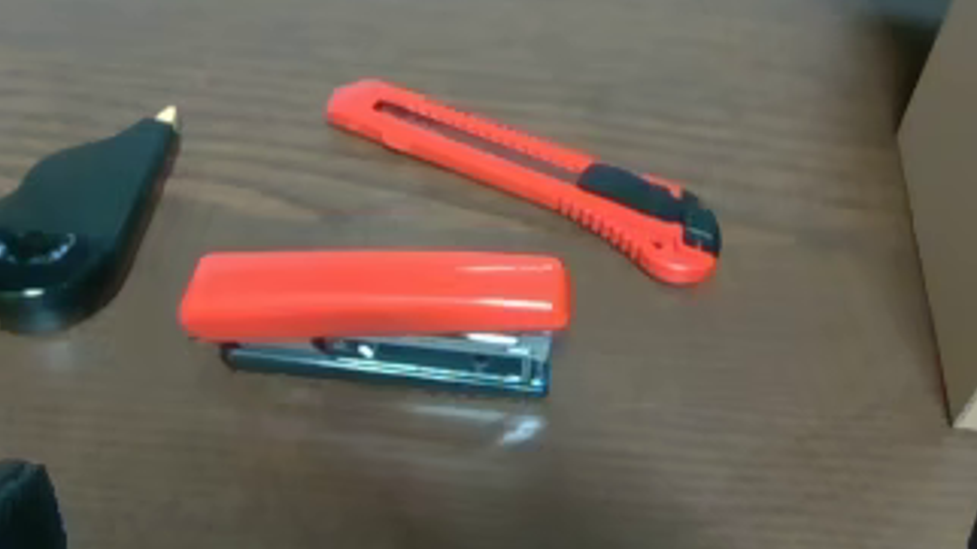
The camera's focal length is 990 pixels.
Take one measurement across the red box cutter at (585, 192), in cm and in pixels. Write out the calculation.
True size ≈ 14.5 cm
Edge pixels: (352, 82), (717, 255)
Size in pixels = sqrt((717 - 352)^2 + (255 - 82)^2) = 404 px
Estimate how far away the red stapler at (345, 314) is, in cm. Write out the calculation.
True size ≈ 10.0 cm
Edge pixels: (180, 304), (559, 327)
Size in pixels = sqrt((559 - 180)^2 + (327 - 304)^2) = 380 px
Distance from the camera = focal length * true size / size in pixels = 990 * 10.0 / 380 = 26.1 cm
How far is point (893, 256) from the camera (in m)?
0.331
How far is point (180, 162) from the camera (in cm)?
33.9
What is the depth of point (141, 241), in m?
0.311
